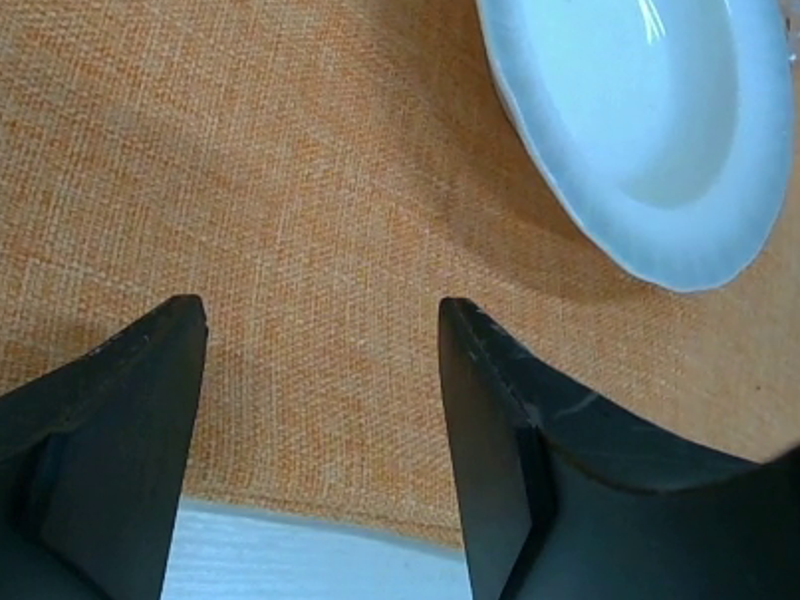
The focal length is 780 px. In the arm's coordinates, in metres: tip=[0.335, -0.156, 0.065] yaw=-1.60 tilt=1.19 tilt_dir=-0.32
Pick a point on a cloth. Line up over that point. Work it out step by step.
Cloth: at (122, 38)
Where the gripper would land: (221, 329)
Error right in the picture ≈ -0.029 m
Error up in the picture ≈ 0.067 m
Picture right, in the arm's axes = (cos(yaw), sin(yaw)) = (cos(-1.60), sin(-1.60)) = (-0.029, -1.000)
Picture up, in the arm's axes = (-sin(yaw), cos(yaw)) = (1.000, -0.029)
Move = error right * picture right + error up * picture up = -0.029 * (-0.029, -1.000) + 0.067 * (1.000, -0.029) = (0.068, 0.027) m
Target = tip + move = (0.335, -0.156) + (0.068, 0.027) = (0.403, -0.129) m
Length of the move = sqrt(0.068^2 + 0.027^2) = 0.073 m
Lined up before moving (within 0.02 m)? 0.073 >= 0.02, so no
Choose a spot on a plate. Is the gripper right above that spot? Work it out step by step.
Plate: at (632, 28)
Where the gripper would land: (221, 329)
Error right in the picture ≈ 0.168 m
Error up in the picture ≈ 0.124 m
Picture right, in the arm's axes = (cos(yaw), sin(yaw)) = (cos(-1.60), sin(-1.60)) = (-0.029, -1.000)
Picture up, in the arm's axes = (-sin(yaw), cos(yaw)) = (1.000, -0.029)
Move = error right * picture right + error up * picture up = 0.168 * (-0.029, -1.000) + 0.124 * (1.000, -0.029) = (0.119, -0.172) m
Target = tip + move = (0.335, -0.156) + (0.119, -0.172) = (0.454, -0.328) m
Length of the move = sqrt(0.119^2 + (-0.172)^2) = 0.209 m
Lined up (within 0.02 m)? 0.209 >= 0.02, so no
